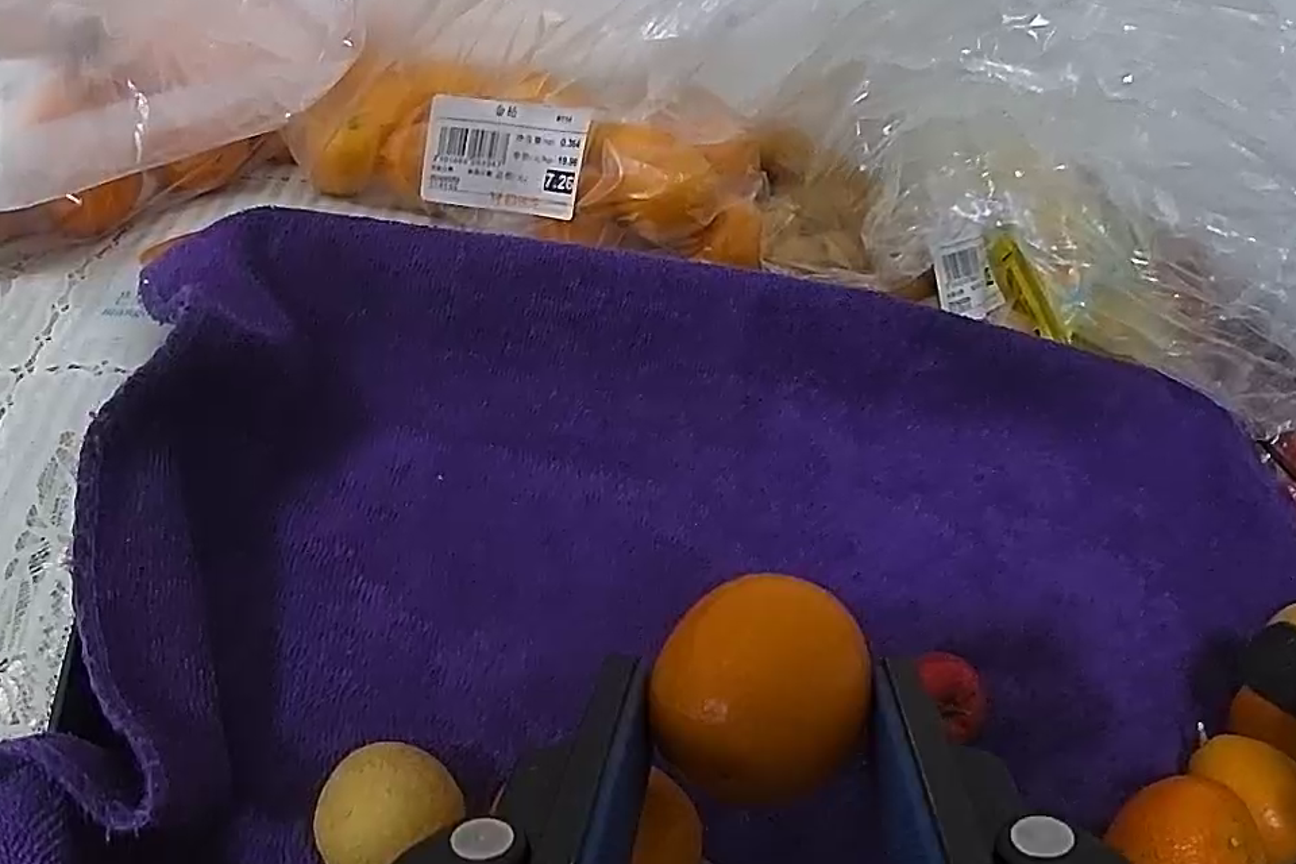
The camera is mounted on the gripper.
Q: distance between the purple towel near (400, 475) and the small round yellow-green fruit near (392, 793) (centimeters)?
Looks like 8.7 centimeters.
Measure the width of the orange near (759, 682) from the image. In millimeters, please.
roughly 29 millimeters
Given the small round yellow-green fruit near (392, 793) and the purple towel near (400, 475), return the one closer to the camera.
I'd say the small round yellow-green fruit.
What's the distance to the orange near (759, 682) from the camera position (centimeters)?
It's about 10.4 centimeters away.
